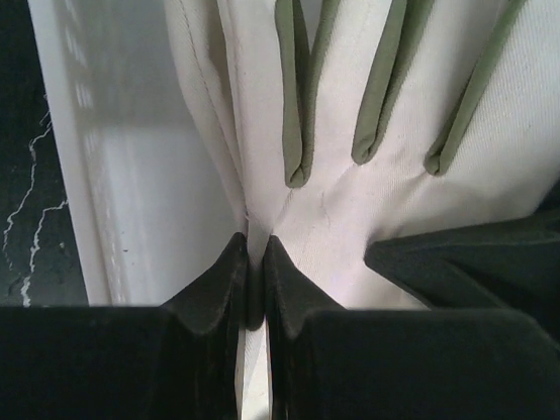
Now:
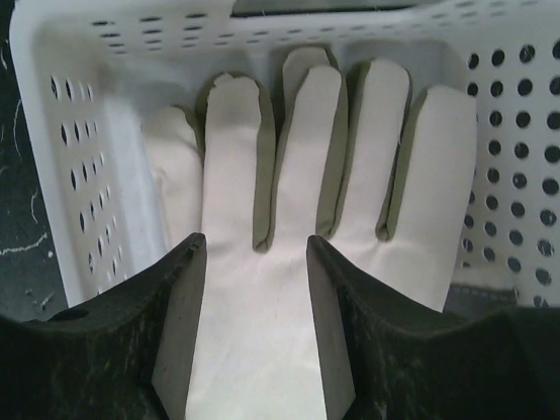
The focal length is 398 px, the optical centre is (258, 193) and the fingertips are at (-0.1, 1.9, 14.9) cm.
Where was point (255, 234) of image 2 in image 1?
[287, 161]
